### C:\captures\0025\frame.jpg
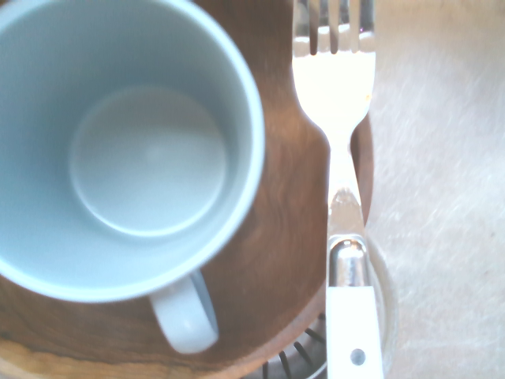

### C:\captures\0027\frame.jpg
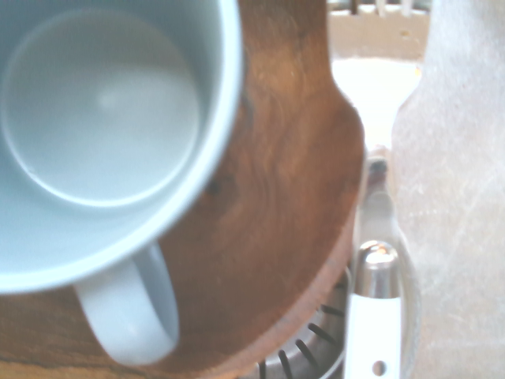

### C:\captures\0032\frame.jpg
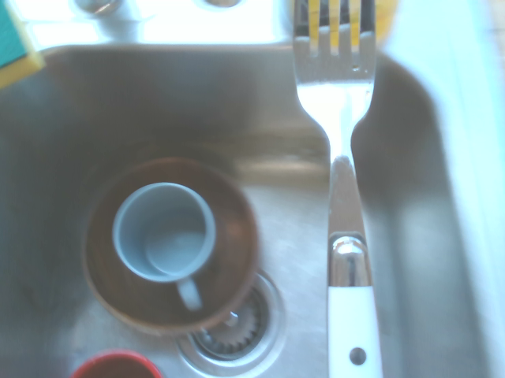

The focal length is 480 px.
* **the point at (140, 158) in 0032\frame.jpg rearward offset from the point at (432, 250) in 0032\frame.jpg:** 158 millimeters
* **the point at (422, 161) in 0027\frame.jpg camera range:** 173 millimeters
